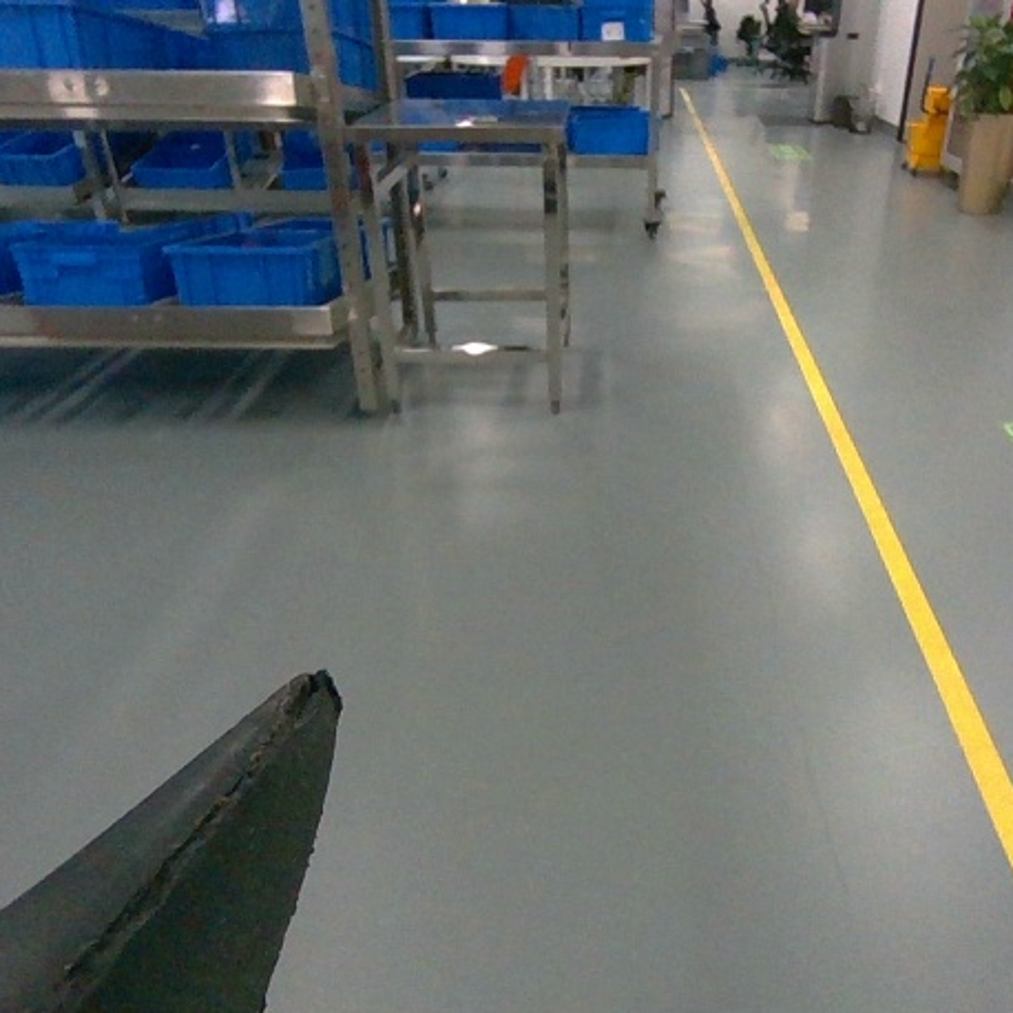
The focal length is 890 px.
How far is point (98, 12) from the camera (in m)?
2.057
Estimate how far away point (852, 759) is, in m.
1.434
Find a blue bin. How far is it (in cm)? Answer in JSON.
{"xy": [257, 268], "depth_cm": 221.9}
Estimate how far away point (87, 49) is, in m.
2.034
